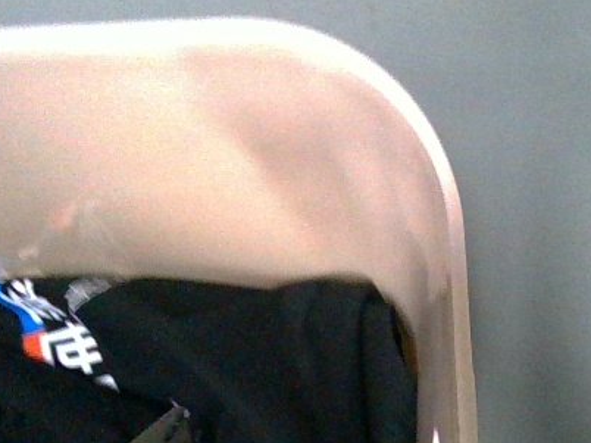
**Which way is the black garment at pixel 290,376 from the fingertips, left or right, and how far in centimeters?**
3.9 centimeters to the left

**Along the line the hand is pointing, how far ahead of the fingertips does the black garment at pixel 290,376 lie in centimeters?**
about 12.6 centimeters

